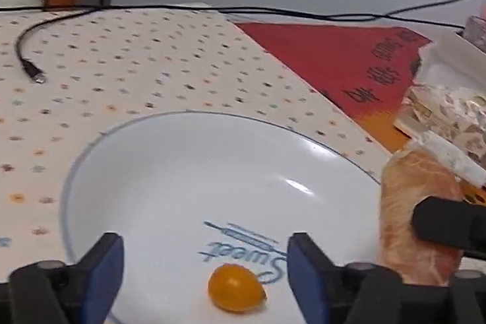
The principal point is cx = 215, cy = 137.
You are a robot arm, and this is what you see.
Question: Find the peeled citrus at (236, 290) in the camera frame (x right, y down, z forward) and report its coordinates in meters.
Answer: (0.013, 0.082, 0.240)

